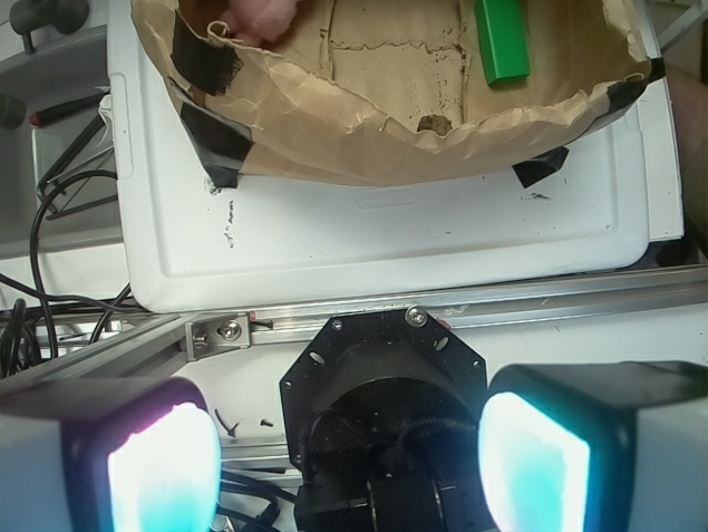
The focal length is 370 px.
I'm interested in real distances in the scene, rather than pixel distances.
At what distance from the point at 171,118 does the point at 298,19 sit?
4.75 inches

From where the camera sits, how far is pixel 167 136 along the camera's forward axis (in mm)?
273

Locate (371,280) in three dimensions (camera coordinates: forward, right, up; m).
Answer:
(0.276, 0.013, -0.011)

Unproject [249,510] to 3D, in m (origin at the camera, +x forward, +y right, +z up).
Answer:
(0.270, -0.080, -0.189)

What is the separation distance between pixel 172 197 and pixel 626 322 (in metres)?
0.370

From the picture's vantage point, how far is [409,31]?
25.8 cm

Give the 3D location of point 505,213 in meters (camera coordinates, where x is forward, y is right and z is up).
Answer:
(0.283, 0.116, 0.040)

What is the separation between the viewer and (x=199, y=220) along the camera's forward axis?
273 millimetres

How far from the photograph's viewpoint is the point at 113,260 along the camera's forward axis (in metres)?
0.281

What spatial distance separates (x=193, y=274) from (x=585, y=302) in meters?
0.303

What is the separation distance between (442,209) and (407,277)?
0.190 ft

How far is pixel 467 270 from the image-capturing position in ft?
0.914

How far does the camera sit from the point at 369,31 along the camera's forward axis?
257 mm

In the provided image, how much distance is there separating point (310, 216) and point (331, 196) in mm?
22

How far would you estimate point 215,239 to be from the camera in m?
0.273

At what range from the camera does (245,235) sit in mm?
274

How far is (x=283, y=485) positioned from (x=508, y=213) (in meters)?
0.269

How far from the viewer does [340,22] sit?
0.256m
